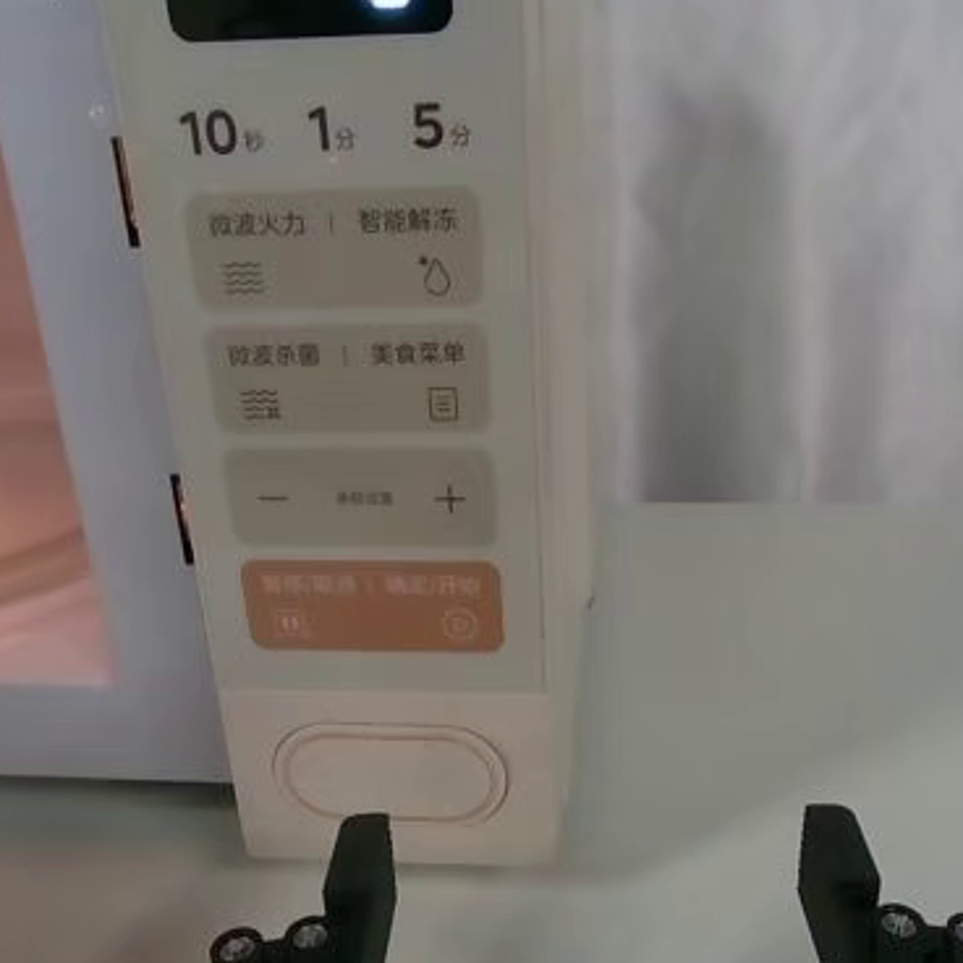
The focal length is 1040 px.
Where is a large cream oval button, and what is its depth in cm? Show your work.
Pixel: (336, 768)
Edge pixels: (275, 769), (505, 778)
Span in the image = sqrt((505 - 275)^2 + (778 - 769)^2) = 230 px
Actual span: about 5.6 cm
Depth = focal length * actual span / span in the image = 1040 * 5.6 / 230 = 25.3 cm
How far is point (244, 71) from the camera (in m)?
0.190
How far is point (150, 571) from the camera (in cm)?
23.3
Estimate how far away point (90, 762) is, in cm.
28.4
